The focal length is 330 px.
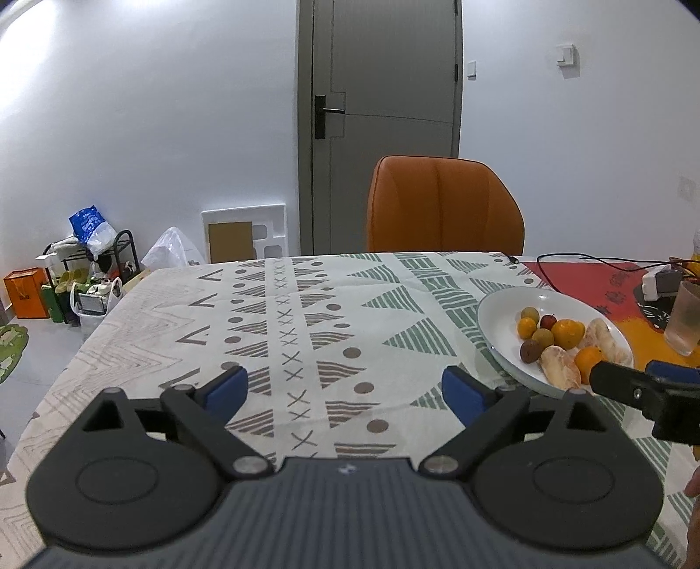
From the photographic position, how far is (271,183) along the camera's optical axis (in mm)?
1610

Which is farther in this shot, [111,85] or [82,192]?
[82,192]

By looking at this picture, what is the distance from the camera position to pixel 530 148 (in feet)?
3.517

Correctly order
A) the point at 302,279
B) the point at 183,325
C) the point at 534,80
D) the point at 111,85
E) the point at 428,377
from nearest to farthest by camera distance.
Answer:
the point at 428,377
the point at 183,325
the point at 302,279
the point at 534,80
the point at 111,85

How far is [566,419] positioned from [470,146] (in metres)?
1.775

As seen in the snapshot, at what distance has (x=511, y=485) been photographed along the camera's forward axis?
0.048m

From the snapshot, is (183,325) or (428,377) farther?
(183,325)

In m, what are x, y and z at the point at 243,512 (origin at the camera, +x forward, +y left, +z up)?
(0.044, 0.018, -0.037)

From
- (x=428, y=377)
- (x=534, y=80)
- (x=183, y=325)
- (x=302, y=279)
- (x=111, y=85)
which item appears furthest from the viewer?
(x=111, y=85)

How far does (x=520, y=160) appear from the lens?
3.795ft

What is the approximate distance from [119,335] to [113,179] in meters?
1.624

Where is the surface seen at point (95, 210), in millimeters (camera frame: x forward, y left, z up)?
(1433, 1462, 476)

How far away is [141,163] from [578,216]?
203.2 cm

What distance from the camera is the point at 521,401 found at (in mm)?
82

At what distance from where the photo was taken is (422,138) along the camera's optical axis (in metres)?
1.611

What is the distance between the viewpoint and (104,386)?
0.863ft

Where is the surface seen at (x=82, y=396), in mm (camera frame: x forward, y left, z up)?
(244, 277, -109)

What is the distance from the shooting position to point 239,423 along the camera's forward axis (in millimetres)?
254

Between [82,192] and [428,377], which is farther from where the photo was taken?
[82,192]

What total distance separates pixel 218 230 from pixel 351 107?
0.947 m

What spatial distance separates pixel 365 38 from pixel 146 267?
64.93 inches

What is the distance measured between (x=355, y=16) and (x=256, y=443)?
1.850 metres

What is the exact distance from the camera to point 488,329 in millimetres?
331
